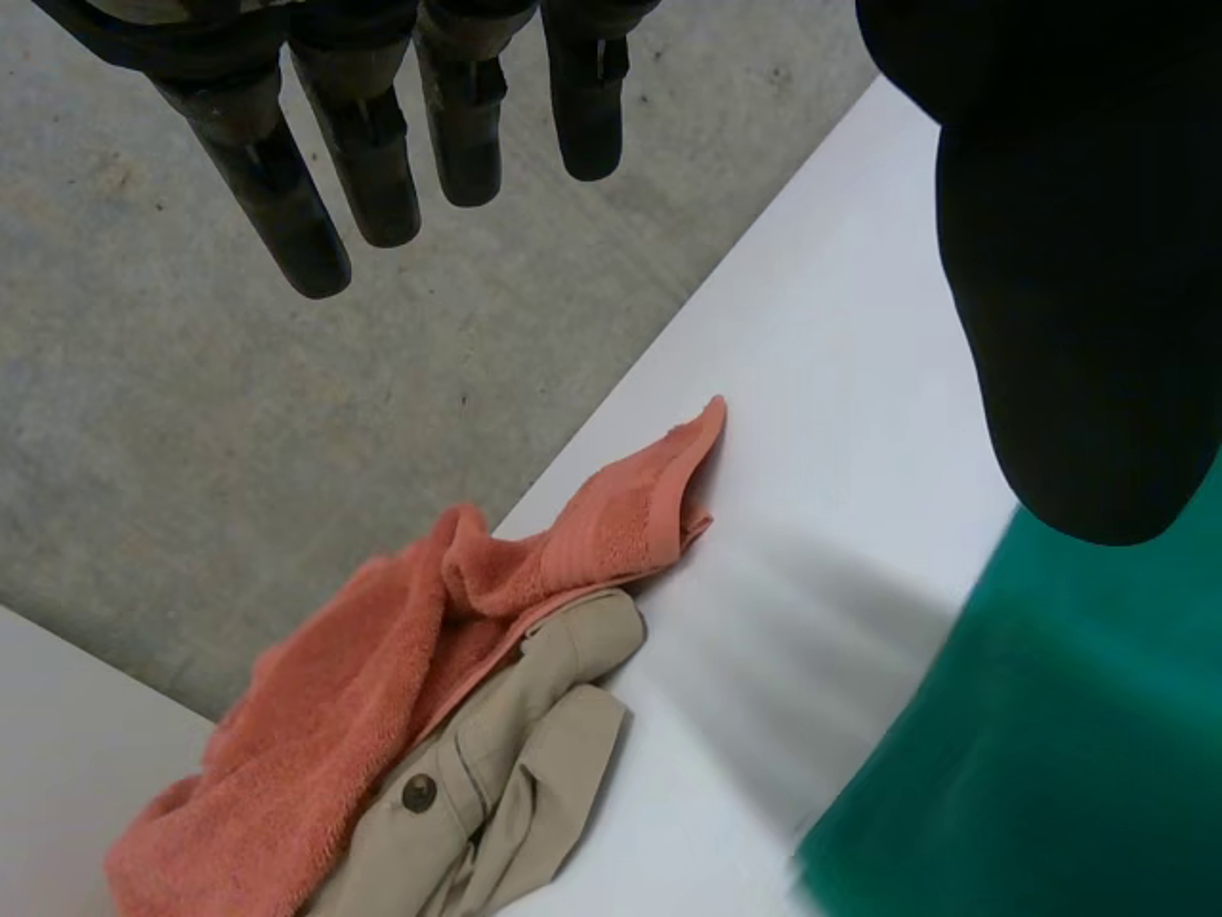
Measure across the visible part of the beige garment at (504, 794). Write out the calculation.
Physical span ≈ 7.9 cm
Edges: (439, 730), (567, 856)
Apparent span = √((567 - 439)² + (856 - 730)²) = 180 px
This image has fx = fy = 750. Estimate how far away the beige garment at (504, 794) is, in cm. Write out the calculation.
Depth = focal length · physical span / apparent span = 750 · 7.9 / 180 = 32.9 cm
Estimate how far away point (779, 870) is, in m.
0.23
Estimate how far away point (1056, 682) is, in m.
0.20
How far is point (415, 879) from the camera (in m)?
0.31
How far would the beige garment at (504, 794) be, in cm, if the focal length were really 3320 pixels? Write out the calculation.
Depth = focal length · physical span / apparent span = 3320 · 7.9 / 180 = 145.7 cm
